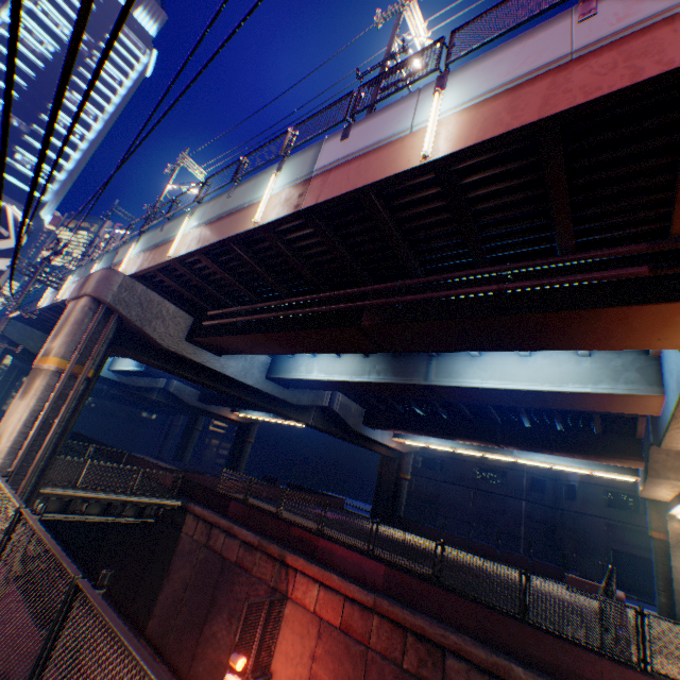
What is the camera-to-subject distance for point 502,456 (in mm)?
27000

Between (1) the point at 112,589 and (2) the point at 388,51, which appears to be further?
(1) the point at 112,589

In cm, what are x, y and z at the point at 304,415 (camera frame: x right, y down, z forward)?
(-264, 563, 2519)

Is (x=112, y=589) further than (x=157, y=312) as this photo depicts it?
Yes

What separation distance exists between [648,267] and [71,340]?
18173 millimetres

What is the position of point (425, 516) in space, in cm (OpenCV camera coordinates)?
(1171, 2421, 4653)

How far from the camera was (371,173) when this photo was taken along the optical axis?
290 inches

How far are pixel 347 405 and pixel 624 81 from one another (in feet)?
79.5

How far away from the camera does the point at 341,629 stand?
459 inches

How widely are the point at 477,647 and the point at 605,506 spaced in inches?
1332

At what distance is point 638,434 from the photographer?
1773 centimetres

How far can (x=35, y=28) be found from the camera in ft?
144

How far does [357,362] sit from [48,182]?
13.8m

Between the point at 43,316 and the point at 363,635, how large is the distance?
104ft

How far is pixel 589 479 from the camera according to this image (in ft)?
115

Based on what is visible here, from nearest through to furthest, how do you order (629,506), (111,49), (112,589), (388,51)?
(111,49), (388,51), (112,589), (629,506)

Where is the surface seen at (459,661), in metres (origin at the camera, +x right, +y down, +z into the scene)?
(3.34, 8.99, 9.51)

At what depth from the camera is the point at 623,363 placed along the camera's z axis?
1069 cm

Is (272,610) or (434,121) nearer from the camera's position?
(434,121)

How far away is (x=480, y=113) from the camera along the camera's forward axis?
6.15m

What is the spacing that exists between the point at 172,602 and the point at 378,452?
21.0 meters

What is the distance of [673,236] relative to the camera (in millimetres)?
6355

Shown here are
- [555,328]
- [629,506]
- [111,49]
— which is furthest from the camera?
[629,506]
